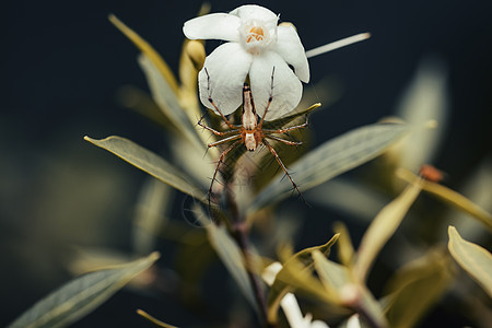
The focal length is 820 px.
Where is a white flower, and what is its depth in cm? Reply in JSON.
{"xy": [250, 60], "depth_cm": 11.8}
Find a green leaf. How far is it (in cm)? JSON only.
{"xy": [331, 161], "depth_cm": 14.0}
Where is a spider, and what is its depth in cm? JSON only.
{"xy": [249, 130], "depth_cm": 12.6}
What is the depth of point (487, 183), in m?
0.184
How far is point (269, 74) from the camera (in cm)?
11.7
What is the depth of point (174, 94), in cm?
14.2
